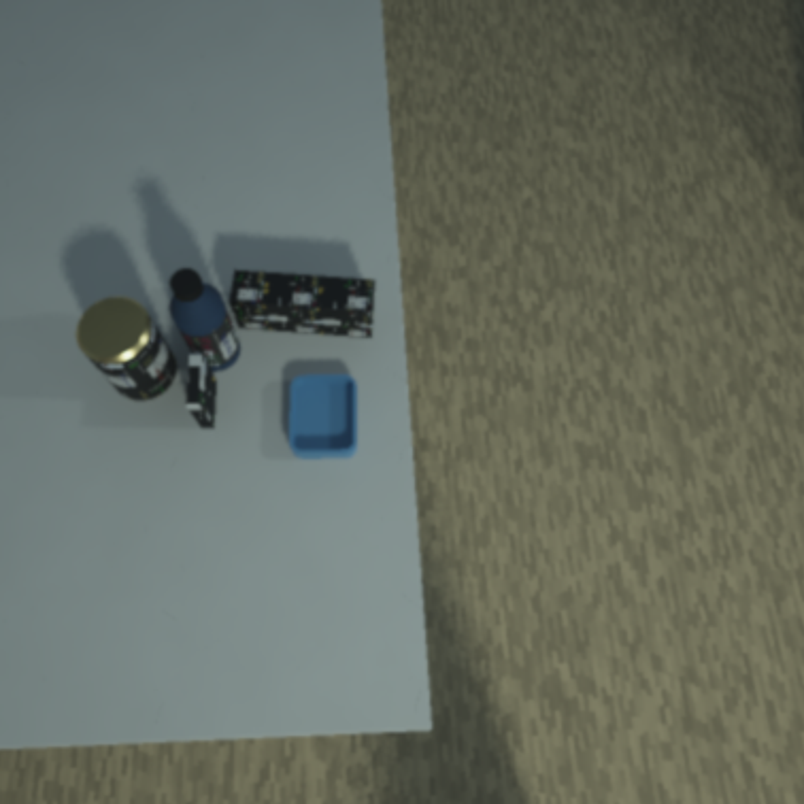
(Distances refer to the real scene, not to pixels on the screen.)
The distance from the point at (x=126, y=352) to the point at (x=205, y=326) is 0.079 meters.
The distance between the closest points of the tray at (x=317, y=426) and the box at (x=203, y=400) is 0.084 meters.
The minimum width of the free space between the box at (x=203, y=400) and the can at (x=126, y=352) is 0.032 meters.
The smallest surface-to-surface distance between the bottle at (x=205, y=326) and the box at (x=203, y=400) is 0.012 meters.
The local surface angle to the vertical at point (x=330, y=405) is 90 degrees.
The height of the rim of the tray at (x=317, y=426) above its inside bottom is 0.017 meters.
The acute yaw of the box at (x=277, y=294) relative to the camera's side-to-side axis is 4 degrees.
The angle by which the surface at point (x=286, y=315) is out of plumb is 1 degree.
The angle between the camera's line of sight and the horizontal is 69 degrees.
